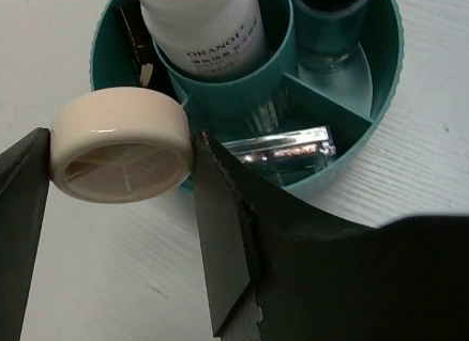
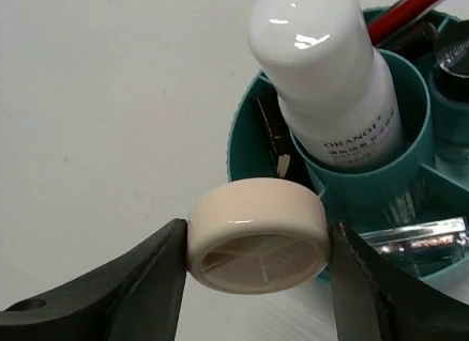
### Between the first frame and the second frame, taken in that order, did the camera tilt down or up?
up

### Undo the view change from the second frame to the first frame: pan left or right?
left

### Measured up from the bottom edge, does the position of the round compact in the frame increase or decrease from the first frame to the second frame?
decrease

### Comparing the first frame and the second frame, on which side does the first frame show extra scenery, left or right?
right

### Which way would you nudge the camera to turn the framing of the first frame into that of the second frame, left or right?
left

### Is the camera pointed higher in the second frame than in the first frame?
yes

